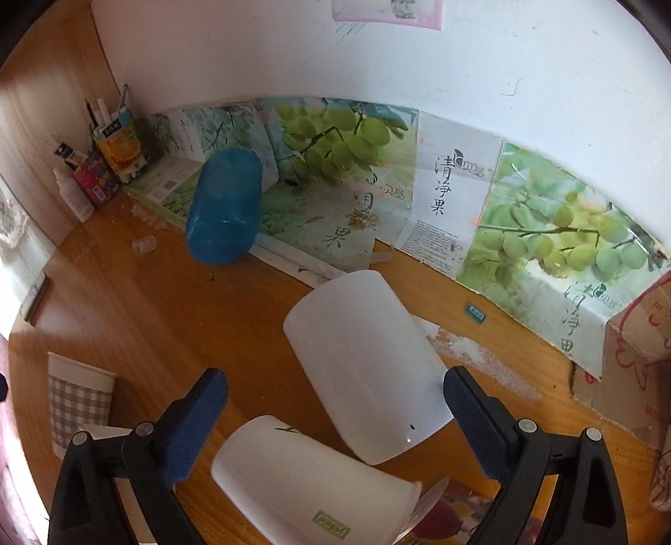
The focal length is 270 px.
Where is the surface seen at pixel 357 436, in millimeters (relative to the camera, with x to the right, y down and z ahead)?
(10, 75, 108)

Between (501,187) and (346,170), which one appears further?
(346,170)

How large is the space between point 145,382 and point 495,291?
292 millimetres

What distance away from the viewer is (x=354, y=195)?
0.25m

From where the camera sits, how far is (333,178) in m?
0.25

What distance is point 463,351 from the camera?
0.16 meters

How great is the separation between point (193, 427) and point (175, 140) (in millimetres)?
455

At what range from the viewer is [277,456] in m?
0.09

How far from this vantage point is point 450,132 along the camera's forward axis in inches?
5.88

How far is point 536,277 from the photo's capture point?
18.0 cm

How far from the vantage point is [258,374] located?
0.17 m

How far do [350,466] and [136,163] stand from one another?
1.772 feet

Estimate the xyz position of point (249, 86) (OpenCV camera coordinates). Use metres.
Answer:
(-0.081, -0.179, 0.204)

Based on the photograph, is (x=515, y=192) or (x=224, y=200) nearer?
(x=515, y=192)

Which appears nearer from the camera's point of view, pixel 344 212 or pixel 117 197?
pixel 344 212

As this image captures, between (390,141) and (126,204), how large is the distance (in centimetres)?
41.2

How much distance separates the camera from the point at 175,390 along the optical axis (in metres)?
0.16

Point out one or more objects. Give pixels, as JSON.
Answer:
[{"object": "magazine", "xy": [438, 522]}, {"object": "cardboard box", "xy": [631, 360]}]
